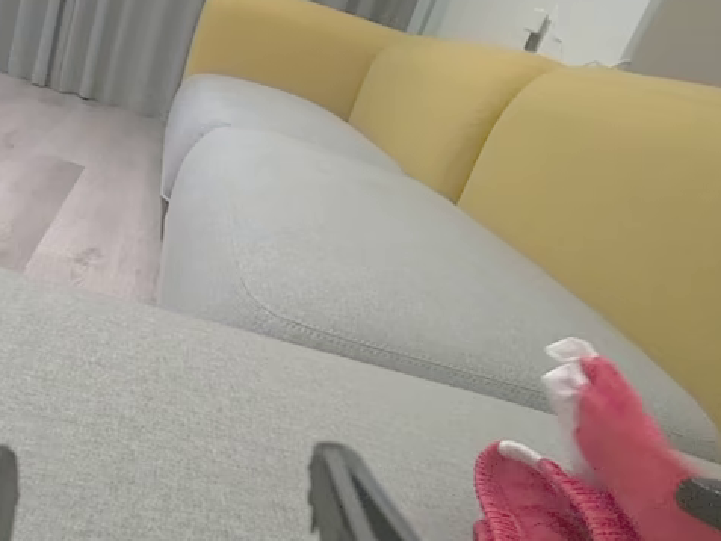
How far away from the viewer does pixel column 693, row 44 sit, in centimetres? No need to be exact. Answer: 184 centimetres
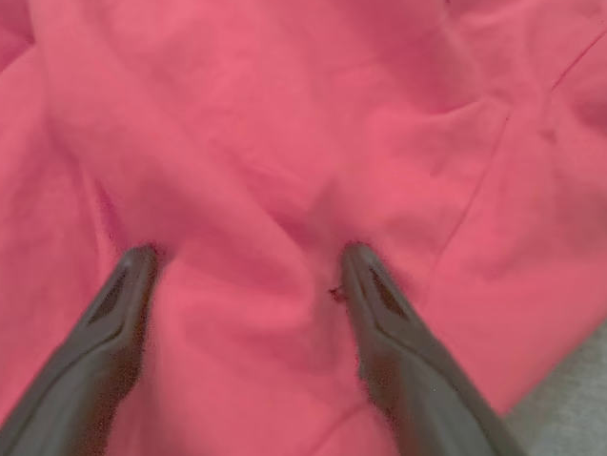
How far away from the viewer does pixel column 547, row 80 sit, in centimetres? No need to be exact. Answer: 15 centimetres
